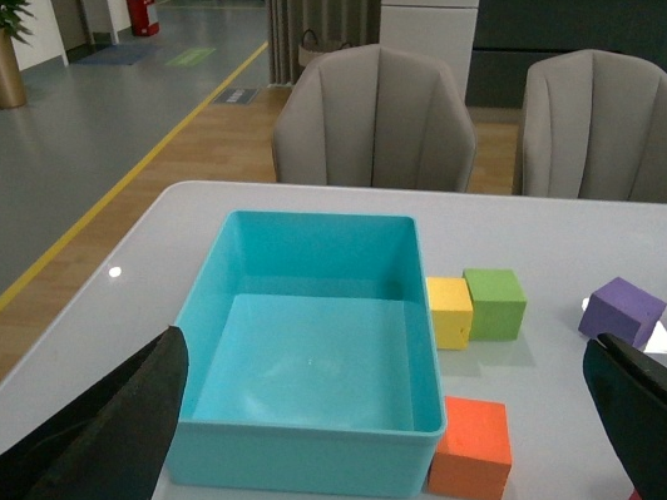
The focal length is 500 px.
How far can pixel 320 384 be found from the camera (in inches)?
20.87

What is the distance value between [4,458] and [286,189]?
928 mm

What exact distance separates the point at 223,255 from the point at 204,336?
10.9 centimetres

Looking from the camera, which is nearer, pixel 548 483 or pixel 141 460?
pixel 141 460

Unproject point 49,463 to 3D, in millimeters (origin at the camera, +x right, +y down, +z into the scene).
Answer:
(-37, 28, 65)

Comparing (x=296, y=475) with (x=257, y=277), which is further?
(x=257, y=277)

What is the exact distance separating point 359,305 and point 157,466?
1.824 feet

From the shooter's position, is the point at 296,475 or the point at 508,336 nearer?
the point at 296,475

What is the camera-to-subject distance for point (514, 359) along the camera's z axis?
1.846 feet

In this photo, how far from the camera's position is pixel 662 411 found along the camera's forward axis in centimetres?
7.9

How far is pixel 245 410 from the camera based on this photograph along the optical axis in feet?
1.645

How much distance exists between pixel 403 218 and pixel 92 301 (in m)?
0.417

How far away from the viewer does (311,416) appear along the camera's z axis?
49.6 cm

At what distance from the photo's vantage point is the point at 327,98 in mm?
973

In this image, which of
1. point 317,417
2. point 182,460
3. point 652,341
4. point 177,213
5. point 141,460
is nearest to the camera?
point 141,460

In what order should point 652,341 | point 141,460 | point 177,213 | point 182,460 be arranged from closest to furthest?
1. point 141,460
2. point 182,460
3. point 652,341
4. point 177,213

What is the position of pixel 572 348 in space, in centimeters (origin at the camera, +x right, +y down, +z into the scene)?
(27.7, 11.5, 57.7)

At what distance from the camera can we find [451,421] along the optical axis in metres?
0.419

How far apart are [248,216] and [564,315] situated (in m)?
0.418

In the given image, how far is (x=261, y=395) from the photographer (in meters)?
0.517

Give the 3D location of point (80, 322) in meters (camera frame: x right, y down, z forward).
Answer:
(-0.314, 0.090, 0.621)

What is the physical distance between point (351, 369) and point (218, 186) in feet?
1.825

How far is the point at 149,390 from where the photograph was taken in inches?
3.33
